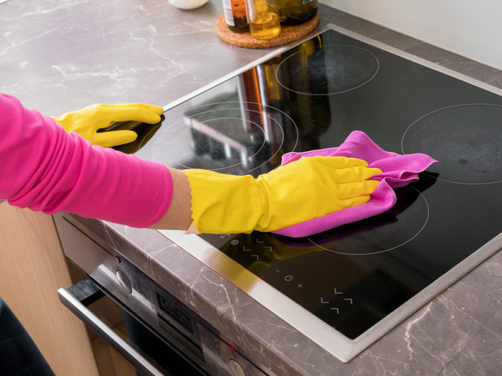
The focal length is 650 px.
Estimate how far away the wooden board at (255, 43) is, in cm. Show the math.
Edge pixels: (215, 28), (316, 26)
True size ≈ 22.6 cm
Size in the image = √((316 - 215)² + (28 - 26)²) = 101 px
Distance = focal length · true size / size in the image = 650 · 22.6 / 101 = 145.4 cm
